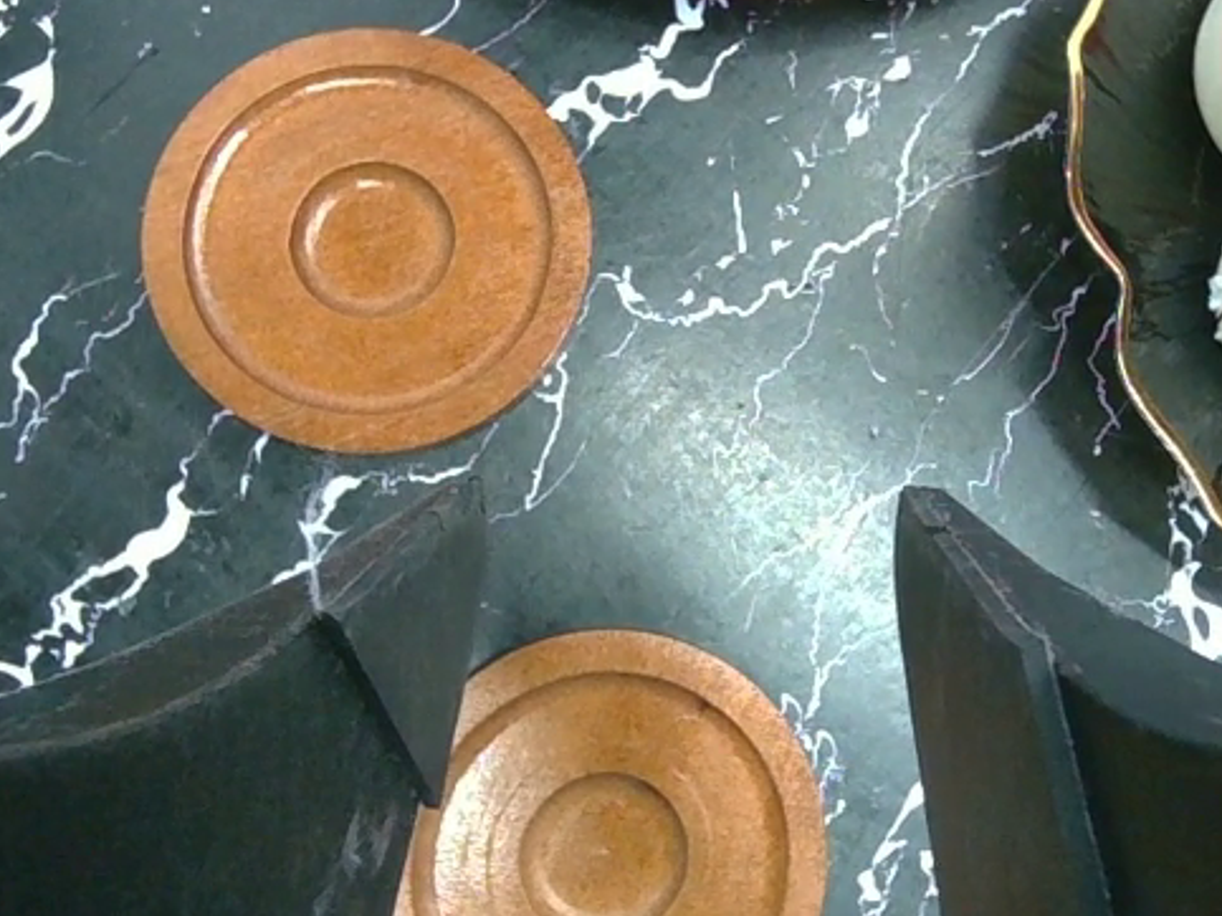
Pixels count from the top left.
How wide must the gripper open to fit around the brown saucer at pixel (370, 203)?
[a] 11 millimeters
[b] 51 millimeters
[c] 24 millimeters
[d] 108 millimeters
[d] 108 millimeters
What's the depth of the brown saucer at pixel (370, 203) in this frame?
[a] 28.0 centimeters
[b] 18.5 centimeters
[a] 28.0 centimeters
